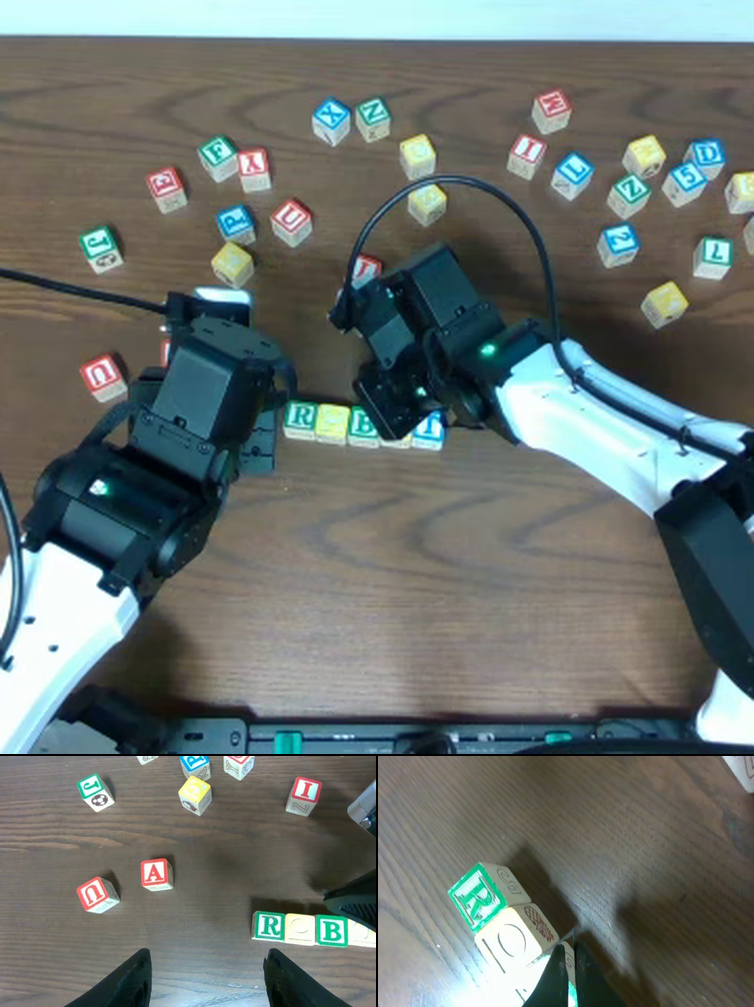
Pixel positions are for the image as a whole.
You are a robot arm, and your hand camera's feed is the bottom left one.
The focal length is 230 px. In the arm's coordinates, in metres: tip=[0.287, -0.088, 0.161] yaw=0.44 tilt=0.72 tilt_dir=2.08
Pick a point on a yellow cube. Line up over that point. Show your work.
Yellow cube: at (195, 794)
Where the gripper would land: (213, 948)
Offset right in the picture ~ -0.021 m
Offset up in the picture ~ 0.180 m
Picture right, in the arm's axes = (cos(yaw), sin(yaw)) = (cos(0.44), sin(0.44)) = (0.905, 0.426)
Picture up, in the arm's axes = (-sin(yaw), cos(yaw)) = (-0.426, 0.905)
Move = offset right * picture right + offset up * picture up = -0.021 * (0.905, 0.426) + 0.180 * (-0.426, 0.905) = (-0.096, 0.154) m
Goal = tip + move = (0.287, -0.088) + (-0.096, 0.154) = (0.191, 0.066) m
Distance to move = sqrt((-0.096)**2 + 0.154**2) = 0.181 m
Lined up to begin with (within 0.02 m)? 0.181 >= 0.02, so no
